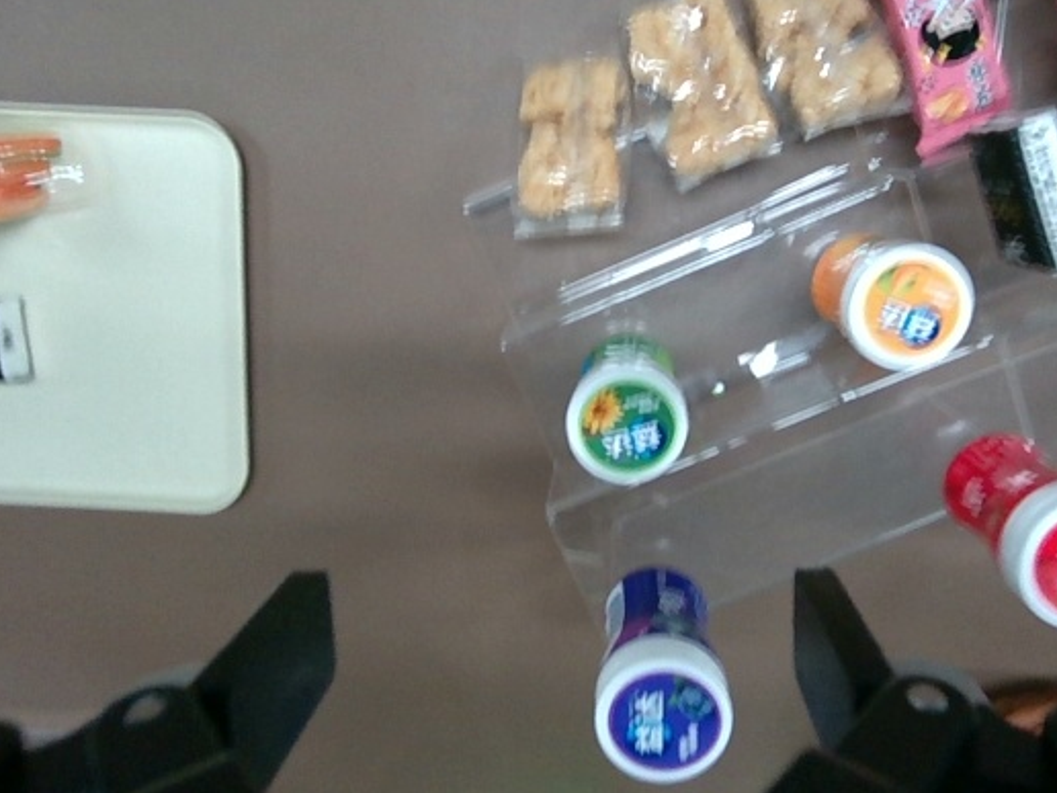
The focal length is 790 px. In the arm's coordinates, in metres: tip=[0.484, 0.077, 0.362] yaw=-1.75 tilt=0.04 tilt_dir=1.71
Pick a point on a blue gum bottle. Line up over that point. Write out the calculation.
Blue gum bottle: at (662, 687)
Spot straight below the gripper: (616, 359)
Gap right in the picture: about 0.019 m
Gap up in the picture: about -0.120 m
Picture right, in the arm's axes = (cos(yaw), sin(yaw)) = (cos(-1.75), sin(-1.75)) = (-0.178, -0.984)
Picture up, in the arm's axes = (-sin(yaw), cos(yaw)) = (0.984, -0.178)
Move = gap right * picture right + gap up * picture up = 0.019 * (-0.178, -0.984) + (-0.120) * (0.984, -0.178) = (-0.121, 0.003) m
Target = tip + move = (0.484, 0.077) + (-0.121, 0.003) = (0.363, 0.080) m
Distance to move = sqrt((-0.121)^2 + 0.003^2) = 0.121 m
Already lined up (within 0.02 m)? 0.121 >= 0.02, so no
